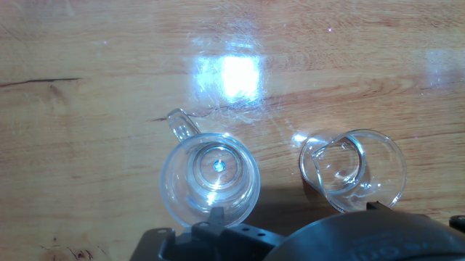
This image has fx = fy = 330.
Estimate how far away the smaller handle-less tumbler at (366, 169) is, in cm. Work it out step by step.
Physical size ≈ 13.2 cm
Endpoints: (302, 175), (406, 166)
Apparent size = sqrt((406 - 302)^2 + (175 - 166)^2) = 104 px
Depth = focal length * physical size / apparent size = 330 * 13.2 / 104 = 41.9 cm
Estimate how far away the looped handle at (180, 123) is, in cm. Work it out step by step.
Physical size ≈ 4.1 cm
Endpoints: (171, 111), (190, 136)
Apparent size = sqrt((190 - 171)^2 + (136 - 111)^2) = 31 px
Depth = focal length * physical size / apparent size = 330 * 4.1 / 31 = 43.6 cm
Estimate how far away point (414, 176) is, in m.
0.426
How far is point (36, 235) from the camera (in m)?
0.432
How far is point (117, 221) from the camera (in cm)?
43.1
